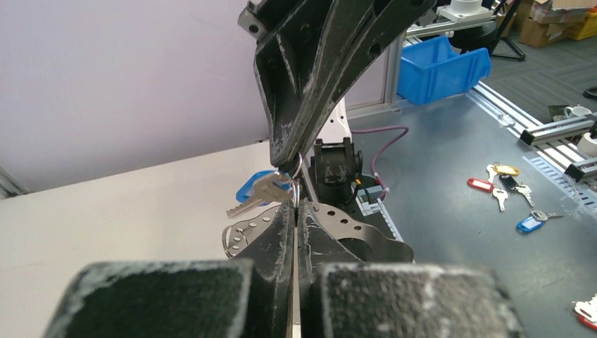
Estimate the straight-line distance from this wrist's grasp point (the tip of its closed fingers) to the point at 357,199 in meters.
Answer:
0.476

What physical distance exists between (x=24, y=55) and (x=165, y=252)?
488mm

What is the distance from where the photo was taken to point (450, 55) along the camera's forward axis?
889 mm

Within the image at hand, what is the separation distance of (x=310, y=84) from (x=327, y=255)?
0.097 metres

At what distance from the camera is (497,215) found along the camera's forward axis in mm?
549

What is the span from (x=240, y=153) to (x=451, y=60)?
1.901ft

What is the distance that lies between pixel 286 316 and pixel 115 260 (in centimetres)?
63.5

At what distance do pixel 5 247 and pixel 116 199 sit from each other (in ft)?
0.718

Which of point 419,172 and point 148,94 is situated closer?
point 419,172

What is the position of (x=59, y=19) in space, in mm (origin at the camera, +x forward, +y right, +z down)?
(576, -462, -290)

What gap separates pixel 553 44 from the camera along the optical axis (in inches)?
102.95

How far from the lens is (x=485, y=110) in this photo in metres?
0.779

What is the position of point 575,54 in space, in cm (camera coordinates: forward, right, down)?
(244.3, 224.0, -94.0)

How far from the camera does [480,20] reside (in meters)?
1.185

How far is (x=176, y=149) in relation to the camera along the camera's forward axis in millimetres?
824

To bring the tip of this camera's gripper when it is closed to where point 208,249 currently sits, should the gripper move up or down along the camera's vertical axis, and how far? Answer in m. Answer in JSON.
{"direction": "down", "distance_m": 0.132}

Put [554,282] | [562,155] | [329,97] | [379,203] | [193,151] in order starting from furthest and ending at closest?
[193,151], [562,155], [379,203], [554,282], [329,97]

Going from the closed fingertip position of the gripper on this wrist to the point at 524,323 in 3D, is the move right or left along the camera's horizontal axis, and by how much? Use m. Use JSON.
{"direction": "right", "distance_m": 0.316}

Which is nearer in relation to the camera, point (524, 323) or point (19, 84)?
point (524, 323)

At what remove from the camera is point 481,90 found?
2.777 ft

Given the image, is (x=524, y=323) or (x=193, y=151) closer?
(x=524, y=323)

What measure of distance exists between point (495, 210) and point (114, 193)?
2.672 ft

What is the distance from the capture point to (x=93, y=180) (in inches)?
29.52

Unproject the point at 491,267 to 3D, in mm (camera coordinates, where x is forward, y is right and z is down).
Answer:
(481, 308, 156)

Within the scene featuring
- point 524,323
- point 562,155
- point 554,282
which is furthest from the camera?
point 562,155

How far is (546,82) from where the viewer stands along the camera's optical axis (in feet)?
7.230

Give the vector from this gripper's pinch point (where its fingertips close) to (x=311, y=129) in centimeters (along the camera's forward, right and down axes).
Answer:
(0.7, 0.7, -3.9)
